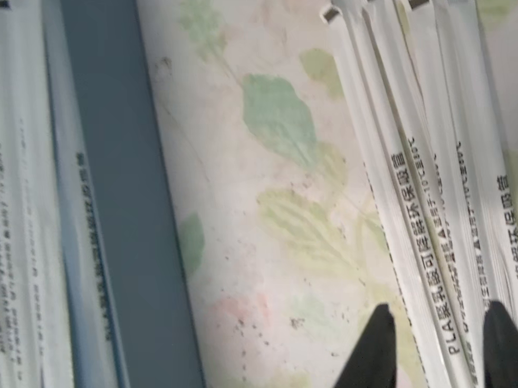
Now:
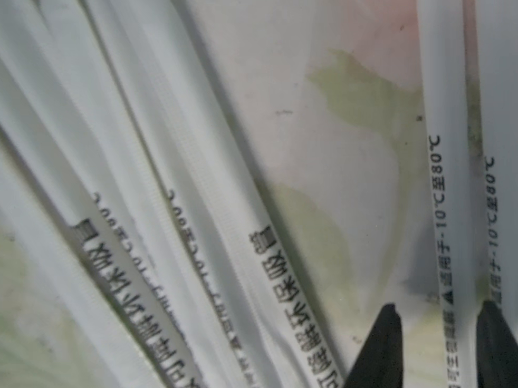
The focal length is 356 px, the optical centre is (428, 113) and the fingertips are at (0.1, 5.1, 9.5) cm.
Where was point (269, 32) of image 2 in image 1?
out of view
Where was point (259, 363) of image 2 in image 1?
[487, 262]
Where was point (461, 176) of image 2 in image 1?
out of view
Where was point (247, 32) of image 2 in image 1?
[513, 60]
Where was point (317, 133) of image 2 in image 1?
out of view
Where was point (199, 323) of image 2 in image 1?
[459, 226]
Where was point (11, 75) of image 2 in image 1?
[382, 66]
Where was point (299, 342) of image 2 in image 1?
[512, 254]
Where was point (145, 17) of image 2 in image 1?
[467, 45]
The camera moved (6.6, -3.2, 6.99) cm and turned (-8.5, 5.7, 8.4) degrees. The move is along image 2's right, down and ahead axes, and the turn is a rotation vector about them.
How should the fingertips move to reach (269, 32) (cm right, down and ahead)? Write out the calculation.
In image 1: out of view, so can't triangulate
Depth by eye ≈ 9.4 cm
Right of the camera = (x - centre x) · depth / focal length = (269 - 428) · 9.4 / 356 = -4.2 cm
Down from the camera = (y - centre y) · depth / focal length = (32 - 113) · 9.4 / 356 = -2.1 cm
From the fingertips = (right, down, depth) - fingertips = (-4.2, -2.1, 9.4) - (0.1, 5.1, 9.5) = (-4.3, -7.2, -0.1) cm
Between the fingers? no
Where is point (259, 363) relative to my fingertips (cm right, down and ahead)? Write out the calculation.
In image 1: (487, 262)
Lens distortion: small
Without the rotation = (487, 262) rotated by (8.5, -5.7, -8.4) degrees = (465, 195)
Disparity in x = 465 - 259 = 206 px
Pixels from centre = 465 - 428 = 37 px
Depth = (focal length · move right - pixels from centre · move ahead) / disparity = (356 · 6.6 - 37 · 6.99) / 206 = (2349.6 - 258.63) / 206 = 2090.97 / 206 = 10.2 cm
Right of the camera ≈ -4.8 cm
Down from the camera ≈ 6.7 cm
From the fingertips = (right, down, depth) - fingertips = (-4.8, 6.7, 10.2) - (0.1, 5.1, 9.5) = (-4.9, 1.6, 0.7) cm
Between the fingers? maybe
